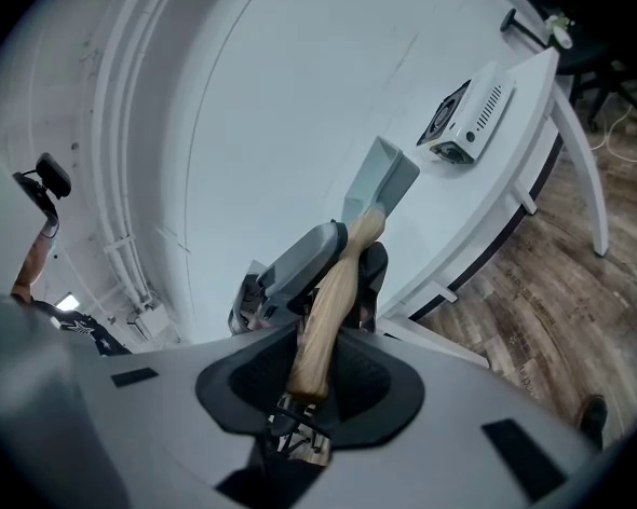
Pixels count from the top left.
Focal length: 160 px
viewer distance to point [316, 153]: 0.783 meters.
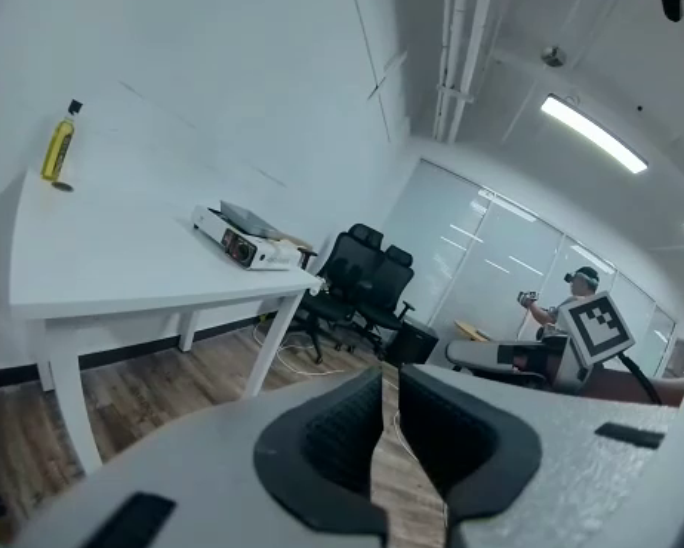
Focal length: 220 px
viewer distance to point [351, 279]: 2.141 meters.
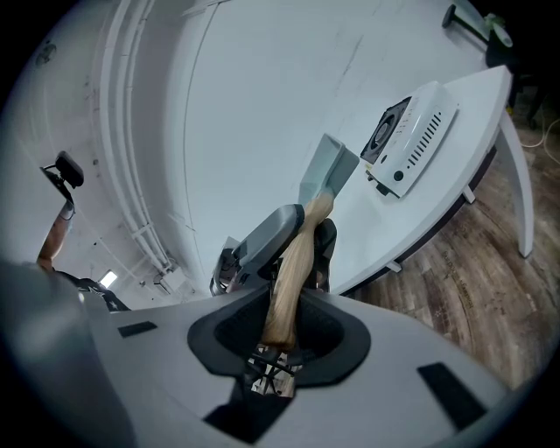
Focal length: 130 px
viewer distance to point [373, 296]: 1.040 meters.
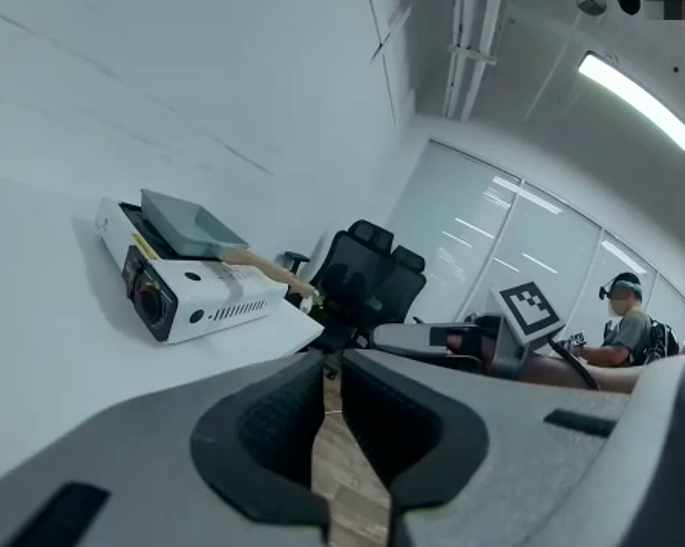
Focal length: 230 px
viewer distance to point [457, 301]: 2.302 meters.
